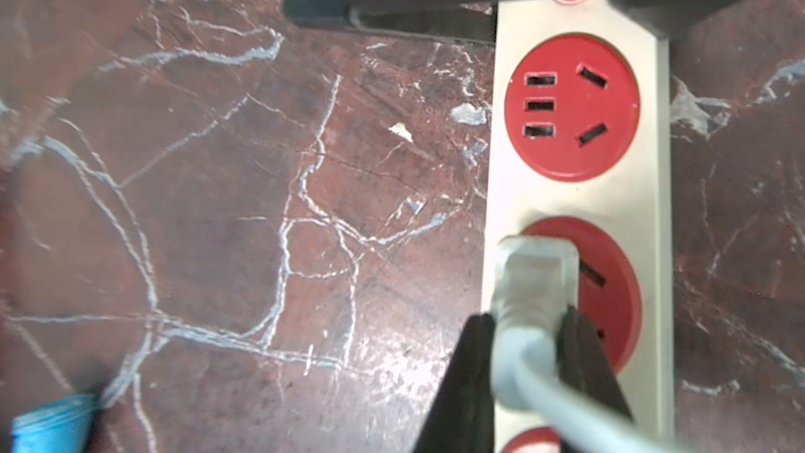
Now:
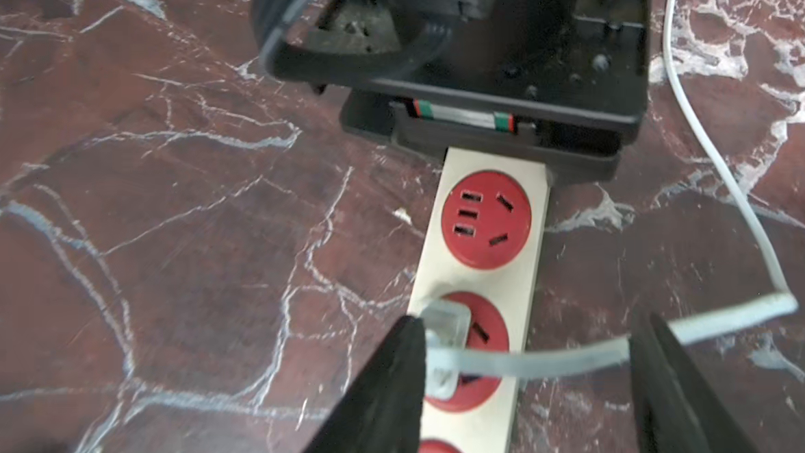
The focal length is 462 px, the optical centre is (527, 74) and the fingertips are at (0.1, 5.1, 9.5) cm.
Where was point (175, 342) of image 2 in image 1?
[187, 275]
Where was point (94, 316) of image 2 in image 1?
[120, 247]
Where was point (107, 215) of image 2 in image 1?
[119, 146]
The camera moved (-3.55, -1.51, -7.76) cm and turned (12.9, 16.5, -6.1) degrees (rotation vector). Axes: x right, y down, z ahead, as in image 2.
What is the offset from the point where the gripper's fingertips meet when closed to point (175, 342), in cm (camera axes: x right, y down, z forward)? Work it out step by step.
Same point in image 1: (187, 275)
Lens distortion: small
With the camera's turn undone = (187, 275) rotated by (-12.9, -16.5, 6.1) degrees = (-221, 458)
Parallax in x = -221 - 175 = -396 px
Pixels from centre = -221 - 527 = -748 px
Depth = (focal length × move right - pixels from centre × move ahead) / parallax = (462 × (-3.55) - (-748) × (-7.76)) / (-396) = (-1640.1 - 5804.48) / (-396) = -7444.58 / (-396) = 18.8 cm
Right of the camera ≈ -14.4 cm
Down from the camera ≈ 10.2 cm
Offset = (right, down, depth) - fingertips = (-14.4, 10.2, 18.8) - (0.1, 5.1, 9.5) = (-14.5, 5.1, 9.3) cm
Would the fingertips close on that exact spot? no
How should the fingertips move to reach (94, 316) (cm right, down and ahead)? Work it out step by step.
Same point in image 1: (120, 247)
Lens distortion: small
With the camera's turn undone = (120, 247) rotated by (-12.9, -16.5, 6.1) degrees = (-353, 414)
Parallax in x = -353 - 94 = -447 px
Pixels from centre = -353 - 527 = -880 px
Depth = (focal length × move right - pixels from centre × move ahead) / parallax = (462 × (-3.55) - (-880) × (-7.76)) / (-447) = (-1640.1 - 6828.8) / (-447) = -8468.9 / (-447) = 18.9 cm
Right of the camera ≈ -17.8 cm
Down from the camera ≈ 9.3 cm
Offset = (right, down, depth) - fingertips = (-17.8, 9.3, 18.9) - (0.1, 5.1, 9.5) = (-17.9, 4.2, 9.4) cm
Would the fingertips close on that exact spot? no
